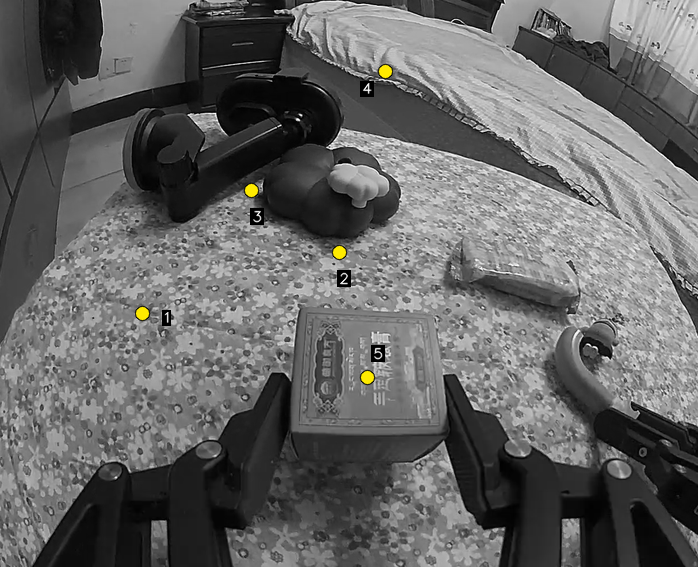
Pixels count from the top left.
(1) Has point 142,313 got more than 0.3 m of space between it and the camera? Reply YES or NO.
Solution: NO
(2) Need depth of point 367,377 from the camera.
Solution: 0.102 m
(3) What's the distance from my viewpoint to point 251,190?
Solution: 0.244 m
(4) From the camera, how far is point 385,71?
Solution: 0.981 m
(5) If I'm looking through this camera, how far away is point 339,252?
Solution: 0.216 m
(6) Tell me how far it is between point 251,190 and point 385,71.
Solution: 0.975 m
